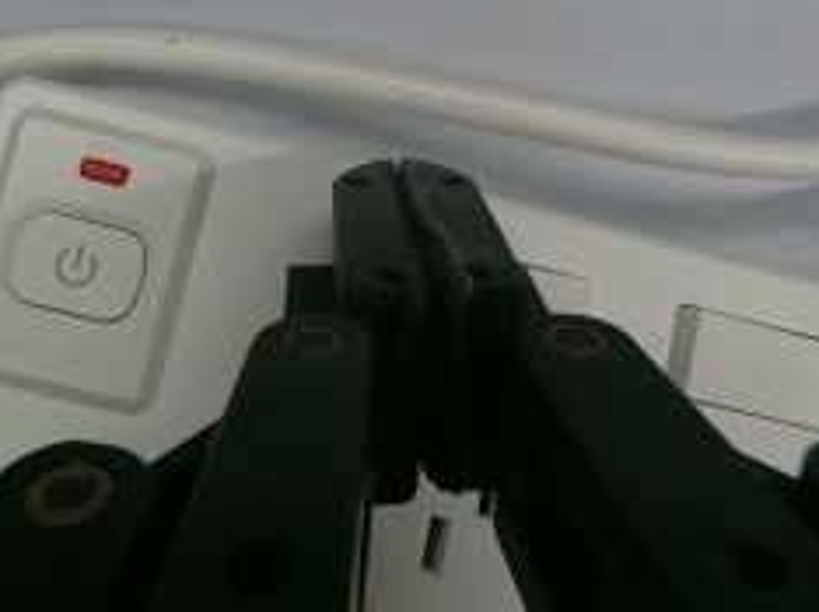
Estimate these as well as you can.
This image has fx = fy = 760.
Operator: After rotating the image 180 degrees, would the power button at pixel <75, 257> be shown lower than the white power strip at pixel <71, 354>?
Robot: Yes.
Operator: Which of the white power strip or the power button at pixel <75, 257> survives longer if the picture is cropped downward from its top?
Robot: The white power strip.
